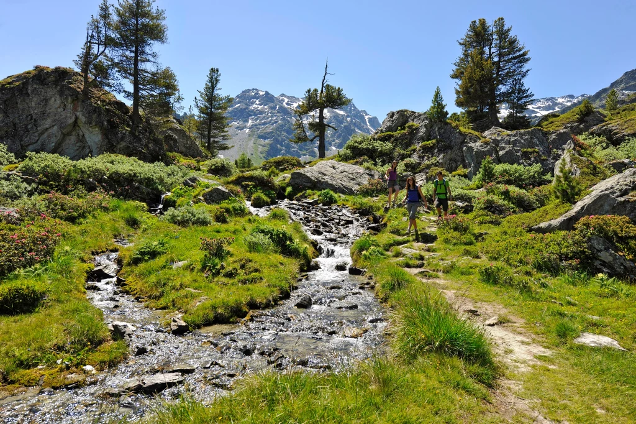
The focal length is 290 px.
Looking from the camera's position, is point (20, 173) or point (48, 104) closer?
point (20, 173)

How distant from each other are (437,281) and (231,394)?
881 centimetres

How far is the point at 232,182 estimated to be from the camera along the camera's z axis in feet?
94.3

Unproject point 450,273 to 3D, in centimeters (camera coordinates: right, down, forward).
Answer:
(537, 250, 1185)

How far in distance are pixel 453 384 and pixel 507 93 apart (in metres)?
55.0

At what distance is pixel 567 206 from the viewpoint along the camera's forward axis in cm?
1359

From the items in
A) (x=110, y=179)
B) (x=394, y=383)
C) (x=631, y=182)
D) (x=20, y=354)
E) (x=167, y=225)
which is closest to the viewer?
(x=394, y=383)

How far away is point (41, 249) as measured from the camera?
10578mm

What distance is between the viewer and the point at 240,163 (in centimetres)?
5028

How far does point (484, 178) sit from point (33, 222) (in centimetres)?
2974

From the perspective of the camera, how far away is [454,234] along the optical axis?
15422 millimetres

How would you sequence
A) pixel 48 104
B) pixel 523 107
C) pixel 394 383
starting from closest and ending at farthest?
1. pixel 394 383
2. pixel 48 104
3. pixel 523 107

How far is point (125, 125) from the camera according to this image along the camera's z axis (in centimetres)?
3366

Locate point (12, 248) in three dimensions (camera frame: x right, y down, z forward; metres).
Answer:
(-10.20, 1.21, 9.78)

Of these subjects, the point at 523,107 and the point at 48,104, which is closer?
the point at 48,104

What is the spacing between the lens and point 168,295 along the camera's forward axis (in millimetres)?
9852

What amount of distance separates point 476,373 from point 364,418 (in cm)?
271

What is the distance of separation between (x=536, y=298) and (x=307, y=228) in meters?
13.5

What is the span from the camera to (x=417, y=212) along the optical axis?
68.7 feet

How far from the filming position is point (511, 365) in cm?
598

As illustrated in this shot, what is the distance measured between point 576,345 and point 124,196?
24.5 m

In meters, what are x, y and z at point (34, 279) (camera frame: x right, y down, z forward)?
(-8.80, 2.09, 9.08)

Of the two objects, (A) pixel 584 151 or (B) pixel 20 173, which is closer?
(B) pixel 20 173
